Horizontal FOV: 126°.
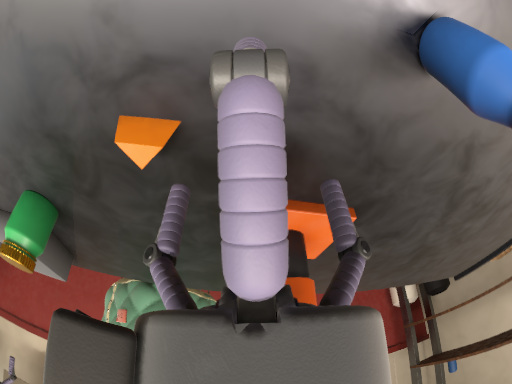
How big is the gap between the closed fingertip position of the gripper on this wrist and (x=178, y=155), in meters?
0.082

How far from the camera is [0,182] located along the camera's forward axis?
192 mm

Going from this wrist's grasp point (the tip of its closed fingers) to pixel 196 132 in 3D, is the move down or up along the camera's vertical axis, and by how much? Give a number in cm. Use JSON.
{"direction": "up", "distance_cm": 2.1}

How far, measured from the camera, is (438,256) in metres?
0.424

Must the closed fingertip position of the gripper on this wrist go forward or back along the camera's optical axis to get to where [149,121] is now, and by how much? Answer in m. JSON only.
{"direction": "forward", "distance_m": 0.020}

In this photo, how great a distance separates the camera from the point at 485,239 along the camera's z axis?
0.394m

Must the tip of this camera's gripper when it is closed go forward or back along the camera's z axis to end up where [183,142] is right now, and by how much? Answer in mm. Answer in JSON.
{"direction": "forward", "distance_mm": 42}

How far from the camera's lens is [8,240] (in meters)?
0.163

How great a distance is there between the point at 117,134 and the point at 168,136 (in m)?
0.038

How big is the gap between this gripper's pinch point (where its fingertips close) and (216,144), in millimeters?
55

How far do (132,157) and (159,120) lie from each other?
0.033 meters

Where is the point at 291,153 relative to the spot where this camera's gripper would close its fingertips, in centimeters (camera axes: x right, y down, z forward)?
(3.0, -0.8, 5.4)

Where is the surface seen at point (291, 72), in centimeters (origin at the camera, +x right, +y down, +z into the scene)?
(2.2, -7.4, 13.1)

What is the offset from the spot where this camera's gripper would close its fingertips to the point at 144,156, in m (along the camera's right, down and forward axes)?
(-0.076, -0.002, 0.017)

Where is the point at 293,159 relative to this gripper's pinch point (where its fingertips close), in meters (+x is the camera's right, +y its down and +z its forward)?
(0.032, -0.004, 0.059)

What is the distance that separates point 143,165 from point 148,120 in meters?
0.033

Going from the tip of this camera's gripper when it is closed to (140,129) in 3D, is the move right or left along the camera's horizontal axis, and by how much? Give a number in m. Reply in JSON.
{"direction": "left", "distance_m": 0.080}

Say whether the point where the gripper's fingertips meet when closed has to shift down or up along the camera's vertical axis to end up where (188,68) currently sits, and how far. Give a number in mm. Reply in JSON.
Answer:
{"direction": "up", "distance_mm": 54}

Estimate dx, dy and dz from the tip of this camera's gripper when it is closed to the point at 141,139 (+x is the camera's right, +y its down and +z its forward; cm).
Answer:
(-7.6, -1.3, 1.1)

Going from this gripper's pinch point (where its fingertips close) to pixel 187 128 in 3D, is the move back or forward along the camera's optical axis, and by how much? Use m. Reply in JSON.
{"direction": "forward", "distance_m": 0.032}
